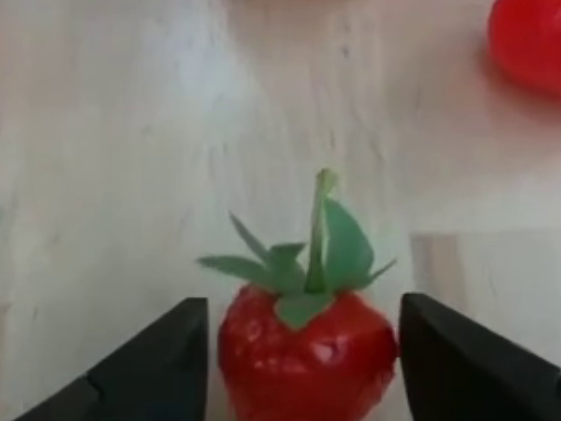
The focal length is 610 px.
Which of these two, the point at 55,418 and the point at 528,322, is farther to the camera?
the point at 528,322

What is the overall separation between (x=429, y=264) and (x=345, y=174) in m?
0.028

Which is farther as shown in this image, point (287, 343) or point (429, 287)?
point (429, 287)

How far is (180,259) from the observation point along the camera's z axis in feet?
0.437

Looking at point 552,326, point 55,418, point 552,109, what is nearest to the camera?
point 55,418

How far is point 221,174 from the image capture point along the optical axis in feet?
0.462

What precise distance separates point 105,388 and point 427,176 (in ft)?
0.310

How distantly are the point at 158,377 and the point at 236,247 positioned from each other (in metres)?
0.062

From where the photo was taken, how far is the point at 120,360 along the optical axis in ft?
0.254

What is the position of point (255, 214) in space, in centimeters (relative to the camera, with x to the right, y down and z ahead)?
(-0.6, 0.1, 13.7)

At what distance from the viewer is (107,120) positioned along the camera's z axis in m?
0.146

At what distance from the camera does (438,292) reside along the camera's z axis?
5.17 inches

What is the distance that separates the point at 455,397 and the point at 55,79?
119 millimetres

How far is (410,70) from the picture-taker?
0.153 meters

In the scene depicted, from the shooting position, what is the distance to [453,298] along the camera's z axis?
0.131 m

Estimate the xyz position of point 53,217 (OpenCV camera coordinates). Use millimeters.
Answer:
(-51, 2, 136)

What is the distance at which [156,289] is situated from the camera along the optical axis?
0.130 m
